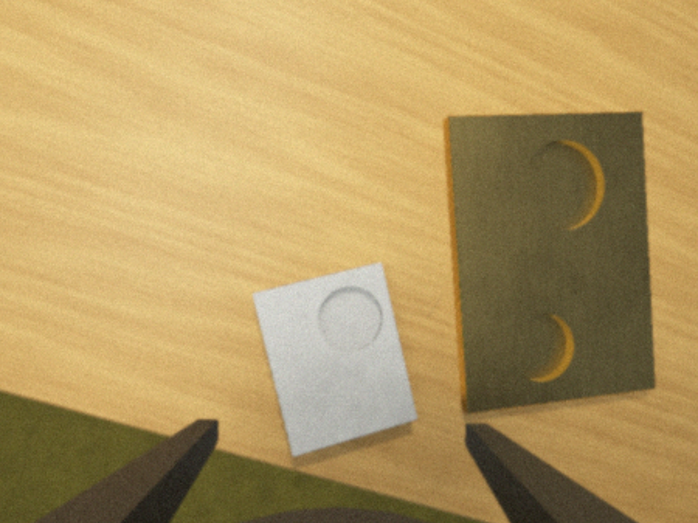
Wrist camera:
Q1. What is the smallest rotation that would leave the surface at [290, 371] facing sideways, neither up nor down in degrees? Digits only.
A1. 90

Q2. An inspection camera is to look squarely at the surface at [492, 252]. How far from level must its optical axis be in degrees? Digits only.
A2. 90

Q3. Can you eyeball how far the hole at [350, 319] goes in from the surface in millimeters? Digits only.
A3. 4

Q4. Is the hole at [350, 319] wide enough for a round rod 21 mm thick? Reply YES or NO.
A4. YES

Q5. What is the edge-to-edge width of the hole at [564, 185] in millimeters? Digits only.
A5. 51

